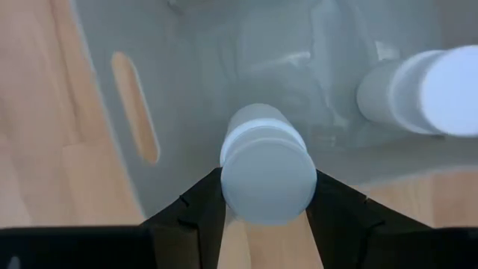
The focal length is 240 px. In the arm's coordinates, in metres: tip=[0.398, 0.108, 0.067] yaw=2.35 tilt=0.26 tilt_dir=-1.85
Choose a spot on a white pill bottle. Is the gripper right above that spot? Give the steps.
White pill bottle: at (267, 161)
Where the gripper would land: (263, 177)
Offset right in the image ≈ 0.003 m
Offset up in the image ≈ 0.013 m
Image right, in the arm's axes = (cos(yaw), sin(yaw)) = (cos(2.35), sin(2.35)) = (-0.703, 0.711)
Image up, in the arm's axes = (-sin(yaw), cos(yaw)) = (-0.711, -0.703)
Move = offset right × image right + offset up × image up = 0.003 × (-0.703, 0.711) + 0.013 × (-0.711, -0.703) = (-0.011, -0.007) m
Goal = tip + move = (0.398, 0.108) + (-0.011, -0.007) = (0.387, 0.101) m
Distance to move = √((-0.011)² + (-0.007)²) = 0.013 m
Lined up (within 0.02 m)? 0.013 < 0.02, so yes
